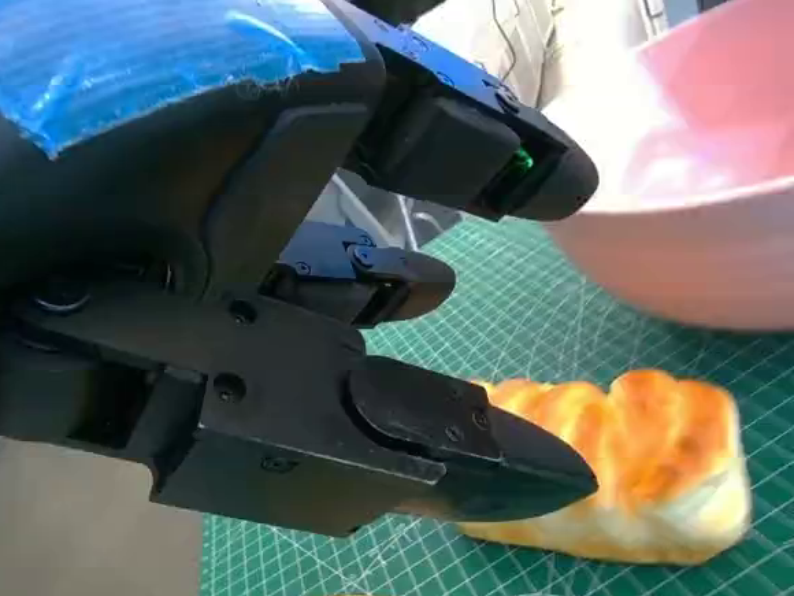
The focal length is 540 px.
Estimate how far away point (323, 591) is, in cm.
23.1
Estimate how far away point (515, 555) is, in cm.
19.7
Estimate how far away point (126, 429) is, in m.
0.067
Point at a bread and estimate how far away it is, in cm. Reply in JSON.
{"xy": [630, 465], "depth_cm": 15.9}
